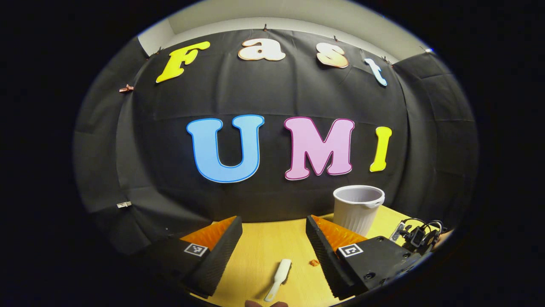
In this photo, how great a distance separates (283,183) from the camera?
52.0 centimetres

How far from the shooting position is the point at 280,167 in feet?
1.660

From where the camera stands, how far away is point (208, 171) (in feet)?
1.569

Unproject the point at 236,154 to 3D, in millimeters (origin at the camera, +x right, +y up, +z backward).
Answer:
(-128, 5, -479)

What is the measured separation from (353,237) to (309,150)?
44.3 cm

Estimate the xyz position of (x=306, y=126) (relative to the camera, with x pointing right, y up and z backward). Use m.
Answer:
(0.127, 0.122, -0.482)

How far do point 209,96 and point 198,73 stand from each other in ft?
0.562

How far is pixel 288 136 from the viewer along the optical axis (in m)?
0.487

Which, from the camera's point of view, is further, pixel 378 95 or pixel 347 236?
pixel 378 95

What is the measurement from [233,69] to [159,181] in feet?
2.161

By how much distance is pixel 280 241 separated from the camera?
0.442 metres

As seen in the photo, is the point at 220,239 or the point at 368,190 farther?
the point at 368,190

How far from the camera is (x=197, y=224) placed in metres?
0.525

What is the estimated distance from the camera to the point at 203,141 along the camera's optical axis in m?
0.461

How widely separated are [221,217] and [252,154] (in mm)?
372

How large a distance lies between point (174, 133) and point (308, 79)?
608 millimetres

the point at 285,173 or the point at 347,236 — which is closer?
the point at 347,236

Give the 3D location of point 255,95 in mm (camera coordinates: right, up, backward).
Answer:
(-63, 253, -461)

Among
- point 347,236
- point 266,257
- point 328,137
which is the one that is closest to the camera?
point 347,236

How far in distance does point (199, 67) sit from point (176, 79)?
12.9 cm

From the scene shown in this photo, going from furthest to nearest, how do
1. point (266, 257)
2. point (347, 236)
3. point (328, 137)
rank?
1. point (328, 137)
2. point (266, 257)
3. point (347, 236)

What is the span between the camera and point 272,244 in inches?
16.87

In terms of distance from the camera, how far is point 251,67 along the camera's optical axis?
0.449 metres
